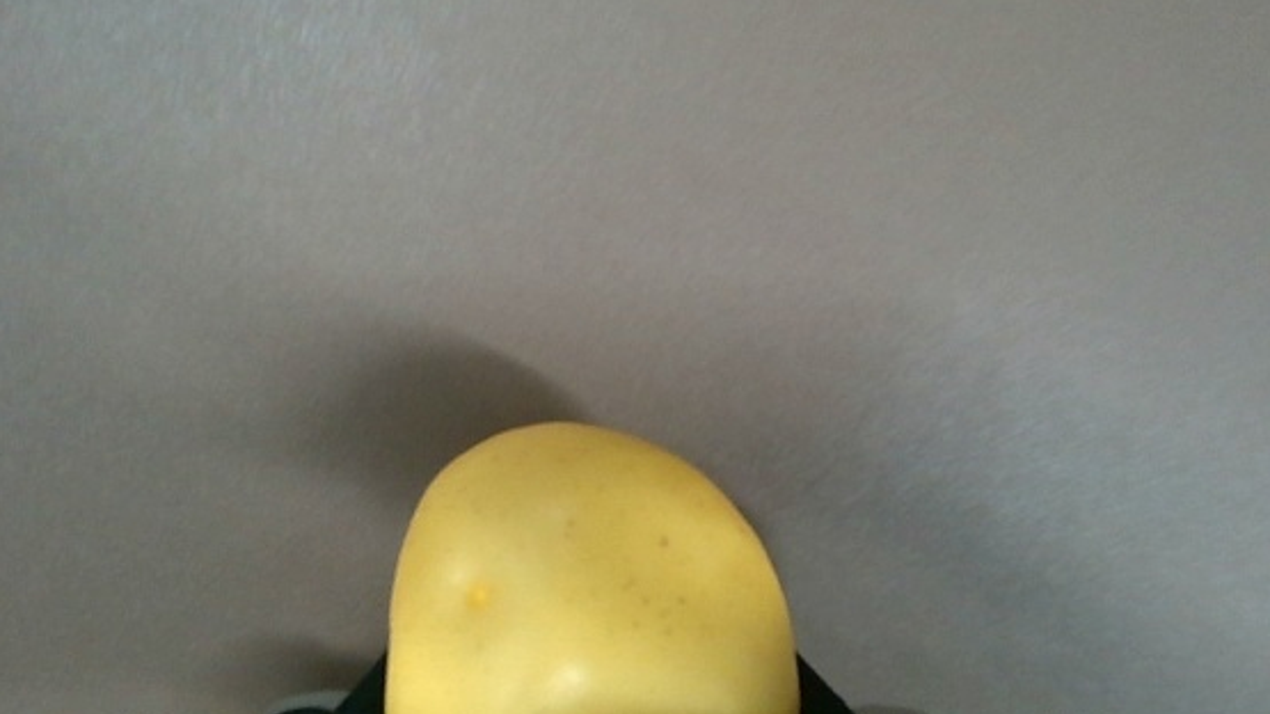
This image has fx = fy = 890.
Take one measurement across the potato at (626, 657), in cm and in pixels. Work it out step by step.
Actual span ≈ 5.4 cm
Endpoints: (390, 657), (795, 657)
Span in pixels = 795 − 390 = 405 px
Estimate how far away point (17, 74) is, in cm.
13.4
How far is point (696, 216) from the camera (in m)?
0.148
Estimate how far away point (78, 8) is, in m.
0.133
